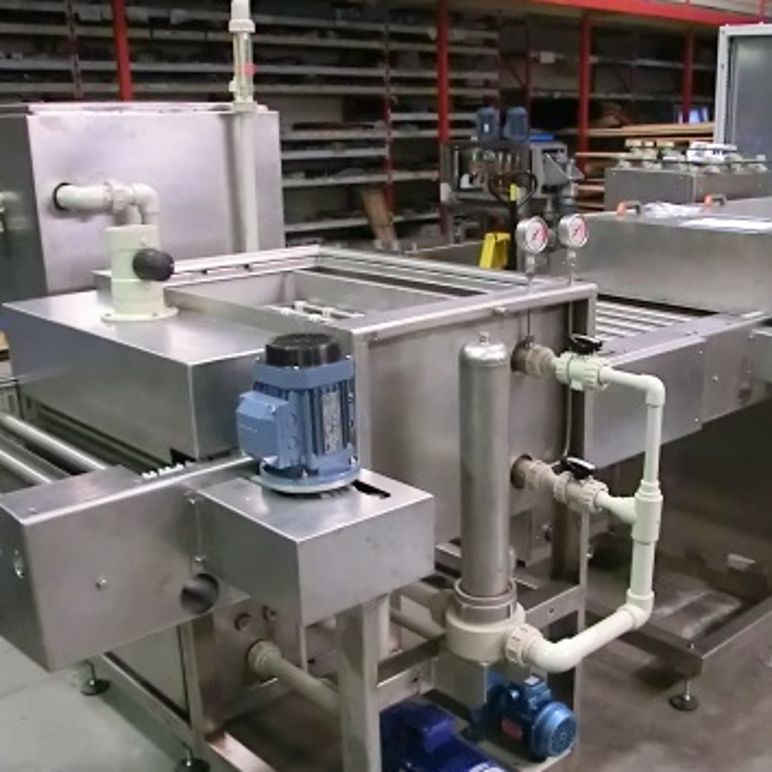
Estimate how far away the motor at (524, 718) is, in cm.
218.9
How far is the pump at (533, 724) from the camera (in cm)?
218.9
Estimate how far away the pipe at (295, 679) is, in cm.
225.3
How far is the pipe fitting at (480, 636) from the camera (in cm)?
165.4
